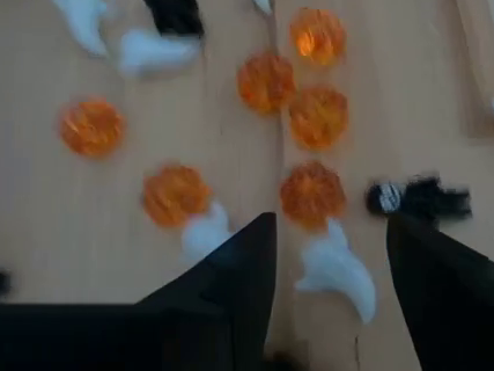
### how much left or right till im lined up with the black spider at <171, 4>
Left by 63 millimetres

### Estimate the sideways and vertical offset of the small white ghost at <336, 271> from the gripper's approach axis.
Right by 3 millimetres, then down by 21 millimetres

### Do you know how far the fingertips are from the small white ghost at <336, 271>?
23 millimetres

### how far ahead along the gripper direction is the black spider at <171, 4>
77 millimetres

